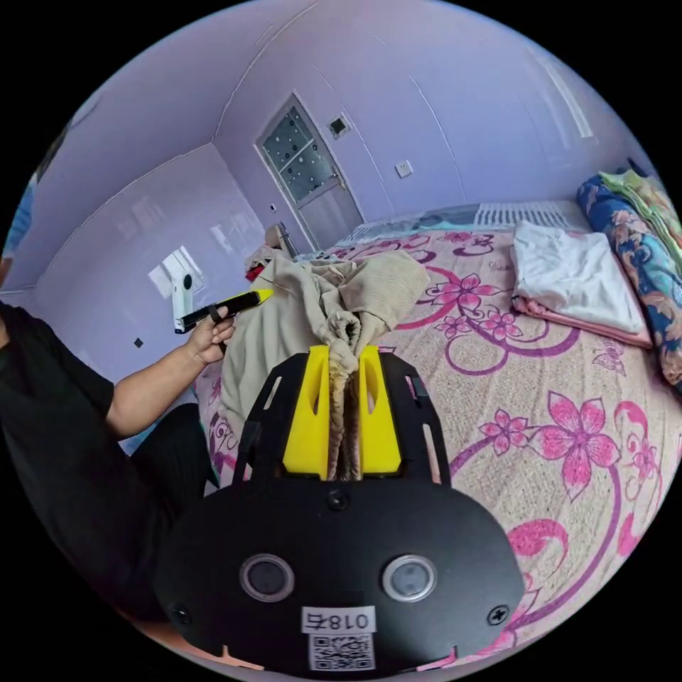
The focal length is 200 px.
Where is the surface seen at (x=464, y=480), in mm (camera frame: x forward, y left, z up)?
(155, -122, -135)

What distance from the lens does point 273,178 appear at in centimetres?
165.3

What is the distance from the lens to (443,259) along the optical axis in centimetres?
50.1

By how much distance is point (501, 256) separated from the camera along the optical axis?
15.61 inches

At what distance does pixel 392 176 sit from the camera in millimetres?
1070

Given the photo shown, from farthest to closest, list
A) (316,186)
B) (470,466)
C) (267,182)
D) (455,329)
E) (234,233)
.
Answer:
(234,233)
(267,182)
(316,186)
(455,329)
(470,466)

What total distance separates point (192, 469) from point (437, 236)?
1.08 metres

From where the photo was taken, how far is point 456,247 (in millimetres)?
532

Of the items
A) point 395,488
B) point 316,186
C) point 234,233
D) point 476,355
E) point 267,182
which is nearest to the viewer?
point 395,488

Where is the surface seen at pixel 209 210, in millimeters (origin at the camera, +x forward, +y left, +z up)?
(1919, 1771, 1804)

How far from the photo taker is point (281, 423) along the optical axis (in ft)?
0.24

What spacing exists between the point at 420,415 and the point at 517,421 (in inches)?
7.75

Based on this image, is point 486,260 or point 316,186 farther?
point 316,186

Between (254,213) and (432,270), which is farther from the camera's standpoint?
(254,213)

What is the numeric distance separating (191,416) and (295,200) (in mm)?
2231

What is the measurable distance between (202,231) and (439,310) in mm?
2930

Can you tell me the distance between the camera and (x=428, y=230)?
0.75 meters

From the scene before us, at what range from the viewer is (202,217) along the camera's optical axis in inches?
74.05

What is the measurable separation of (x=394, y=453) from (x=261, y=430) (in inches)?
1.98

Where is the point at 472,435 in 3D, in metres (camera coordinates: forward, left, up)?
(0.185, -0.144, -0.098)

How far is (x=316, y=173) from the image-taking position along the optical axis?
139.3cm

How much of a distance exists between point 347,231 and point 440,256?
1.50 meters

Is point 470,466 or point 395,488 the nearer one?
point 395,488
